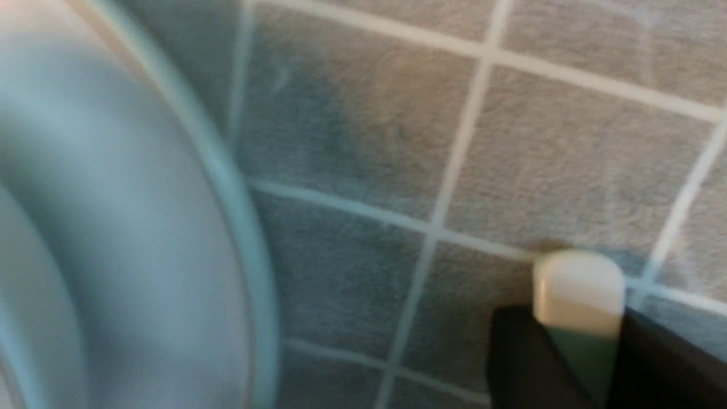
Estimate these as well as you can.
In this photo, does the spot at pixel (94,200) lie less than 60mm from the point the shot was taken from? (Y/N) N
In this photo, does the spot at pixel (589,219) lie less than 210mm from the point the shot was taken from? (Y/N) Y
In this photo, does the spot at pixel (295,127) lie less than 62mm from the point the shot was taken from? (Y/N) N
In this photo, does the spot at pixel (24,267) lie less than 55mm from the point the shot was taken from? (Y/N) N
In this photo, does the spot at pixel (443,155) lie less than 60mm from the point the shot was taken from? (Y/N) N
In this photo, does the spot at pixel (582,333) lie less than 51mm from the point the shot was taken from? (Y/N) N
